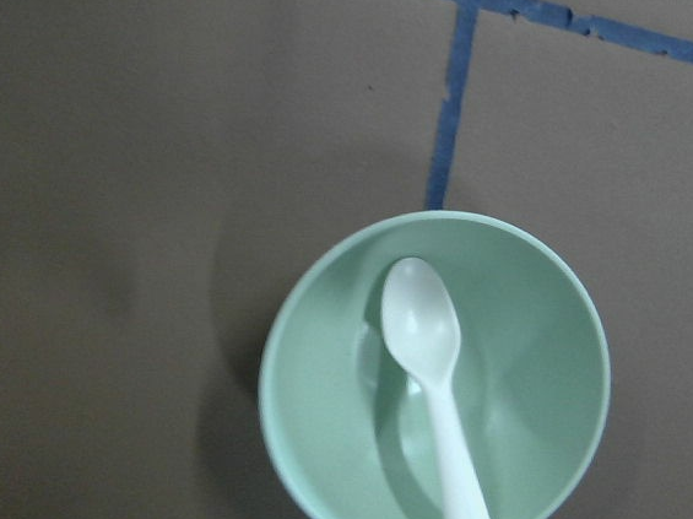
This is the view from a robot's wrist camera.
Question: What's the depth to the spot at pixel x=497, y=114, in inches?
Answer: 10.2

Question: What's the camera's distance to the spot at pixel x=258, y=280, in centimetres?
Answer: 25.2

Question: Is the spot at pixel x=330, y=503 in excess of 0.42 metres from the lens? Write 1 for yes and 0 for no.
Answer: 0

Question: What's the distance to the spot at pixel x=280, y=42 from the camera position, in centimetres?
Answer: 24.4

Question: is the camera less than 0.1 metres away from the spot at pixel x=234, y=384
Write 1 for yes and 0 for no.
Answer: 0

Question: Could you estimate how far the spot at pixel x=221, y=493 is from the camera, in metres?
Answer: 0.258

